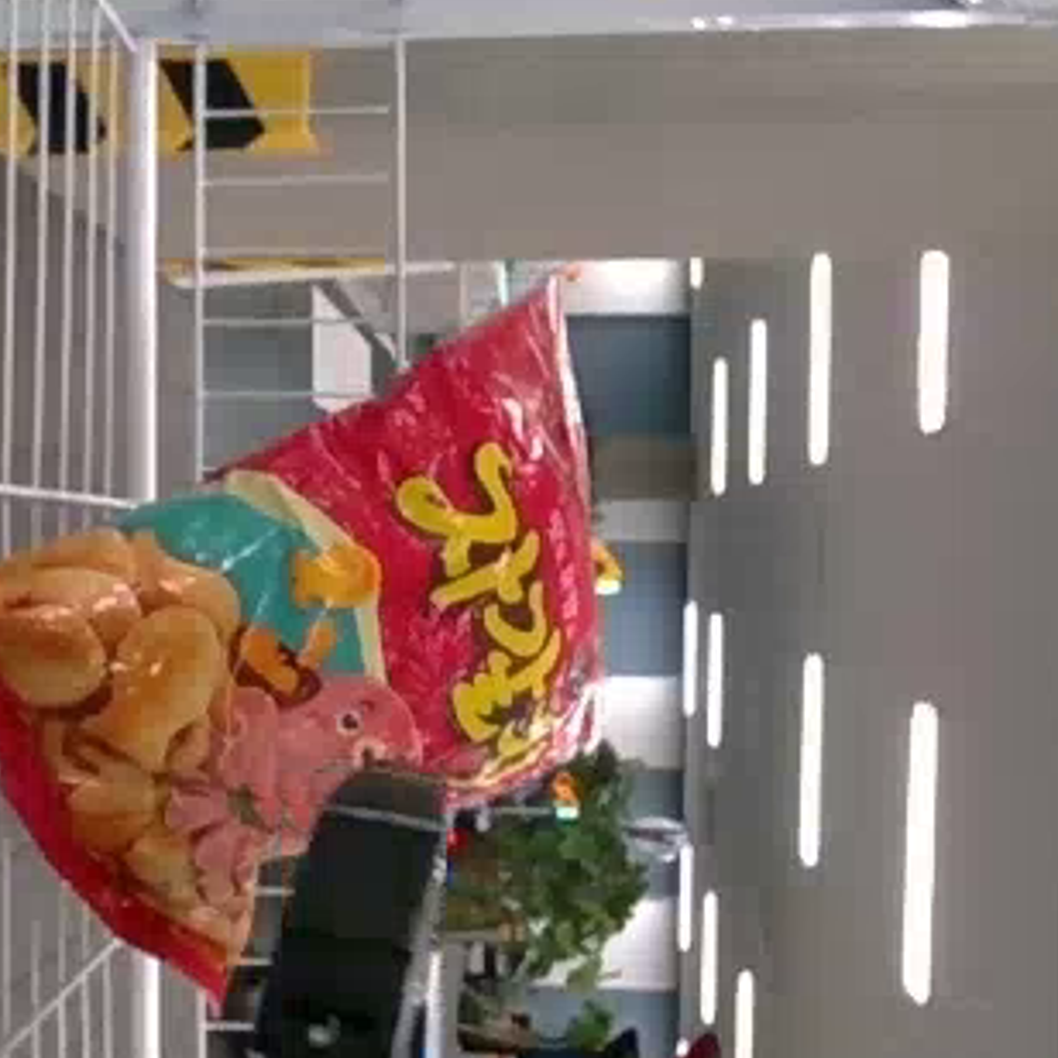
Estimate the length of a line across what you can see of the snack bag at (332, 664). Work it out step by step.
Physical size ≈ 19.4 cm
Endpoints: (23, 815), (588, 540)
Size in the image = √((588 - 23)² + (815 - 540)²) = 628 px
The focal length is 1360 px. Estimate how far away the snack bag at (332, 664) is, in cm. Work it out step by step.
Depth = focal length · physical size / size in the image = 1360 · 19.4 / 628 = 42.0 cm
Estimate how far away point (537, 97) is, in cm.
149.1
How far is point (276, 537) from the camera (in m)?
0.381
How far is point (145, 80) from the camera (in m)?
0.500
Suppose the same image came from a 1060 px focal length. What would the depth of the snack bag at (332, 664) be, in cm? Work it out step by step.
Depth = focal length · physical size / size in the image = 1060 · 19.4 / 628 = 32.7 cm
